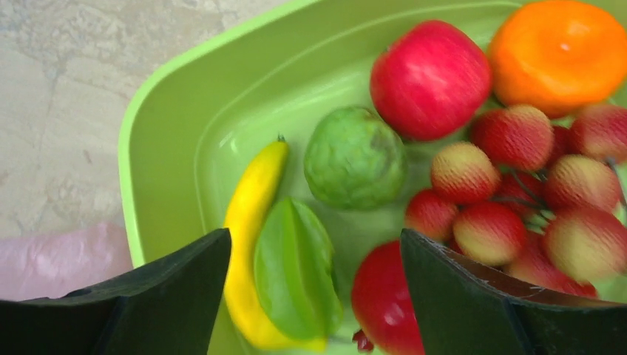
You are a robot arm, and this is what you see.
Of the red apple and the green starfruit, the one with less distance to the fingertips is the green starfruit.
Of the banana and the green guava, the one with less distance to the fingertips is the green guava.
